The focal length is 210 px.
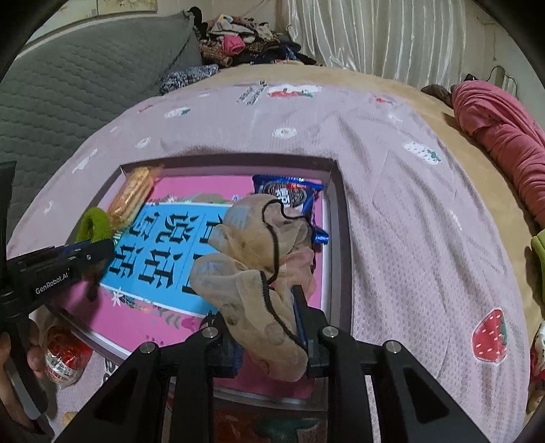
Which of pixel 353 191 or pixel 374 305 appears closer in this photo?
pixel 374 305

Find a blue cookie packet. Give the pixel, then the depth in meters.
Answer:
(290, 191), 0.183 meters

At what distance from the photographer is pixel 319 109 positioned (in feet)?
1.14

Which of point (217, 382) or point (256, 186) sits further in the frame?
point (256, 186)

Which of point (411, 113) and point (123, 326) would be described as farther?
point (411, 113)

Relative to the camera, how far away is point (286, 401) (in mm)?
104

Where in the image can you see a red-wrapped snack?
(61,354)

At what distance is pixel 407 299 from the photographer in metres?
0.14

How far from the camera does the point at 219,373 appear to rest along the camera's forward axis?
64mm

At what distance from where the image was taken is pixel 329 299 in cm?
14.6

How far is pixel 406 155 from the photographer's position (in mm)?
255

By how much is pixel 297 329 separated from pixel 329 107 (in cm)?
43.6

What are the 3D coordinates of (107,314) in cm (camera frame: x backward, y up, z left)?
(-14.4, -7.2, 15.5)

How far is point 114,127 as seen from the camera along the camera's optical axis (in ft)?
1.41

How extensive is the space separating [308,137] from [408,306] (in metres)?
0.25

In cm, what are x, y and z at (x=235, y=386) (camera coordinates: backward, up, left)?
(-11.3, -9.9, 2.4)

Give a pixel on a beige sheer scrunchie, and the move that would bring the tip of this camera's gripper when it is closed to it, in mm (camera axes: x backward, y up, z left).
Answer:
(252, 252), offset (31, 30, 10)

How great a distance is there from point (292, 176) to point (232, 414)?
22.5 cm

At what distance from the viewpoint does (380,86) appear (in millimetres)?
636

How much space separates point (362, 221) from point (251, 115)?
292 mm
